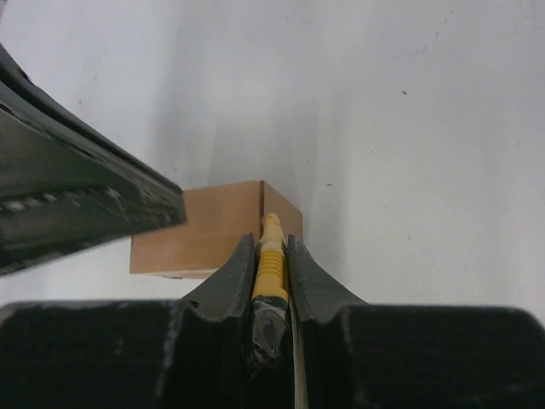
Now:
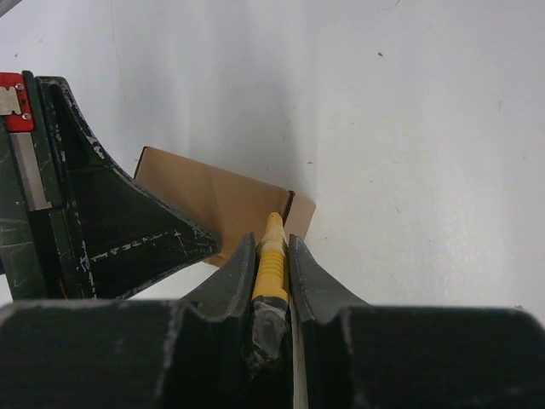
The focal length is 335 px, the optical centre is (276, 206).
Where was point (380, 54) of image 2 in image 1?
[404, 92]
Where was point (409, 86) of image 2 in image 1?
[429, 122]
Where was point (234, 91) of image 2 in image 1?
[268, 117]
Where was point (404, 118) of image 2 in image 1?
[423, 151]
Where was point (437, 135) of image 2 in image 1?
[453, 168]
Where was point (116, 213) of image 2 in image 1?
moved
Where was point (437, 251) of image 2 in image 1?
[446, 282]
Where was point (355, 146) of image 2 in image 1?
[373, 173]
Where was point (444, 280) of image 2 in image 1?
hidden
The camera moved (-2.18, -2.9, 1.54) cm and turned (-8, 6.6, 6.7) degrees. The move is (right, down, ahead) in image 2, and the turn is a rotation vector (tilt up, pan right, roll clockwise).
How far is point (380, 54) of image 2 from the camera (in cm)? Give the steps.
Match in image 1: (404, 92)
Lens distortion: small
Corrected for the turn = (404, 92) rotated by (8, -6.6, -6.7) degrees = (351, 29)
Disparity in x = 351 − 380 = -29 px
Pixels from centre = 351 − 276 = 75 px
Depth = (focal length × move right − pixels from centre × move ahead) ÷ disparity = (335 × (-2.18) − 75 × 1.54) ÷ (-29) = (-730.3 − 115.5) ÷ (-29) = -845.8 ÷ (-29) = 29.2 cm
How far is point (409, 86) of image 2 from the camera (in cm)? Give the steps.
Match in image 1: (429, 122)
Lens distortion: small
Corrected for the turn = (429, 122) rotated by (8, -6.6, -6.7) degrees = (377, 60)
Disparity in x = 377 − 409 = -32 px
Pixels from centre = 377 − 276 = 101 px
Depth = (focal length × move right − pixels from centre × move ahead) ÷ disparity = (335 × (-2.18) − 101 × 1.54) ÷ (-32) = (-730.3 − 155.54) ÷ (-32) = -885.84 ÷ (-32) = 27.7 cm
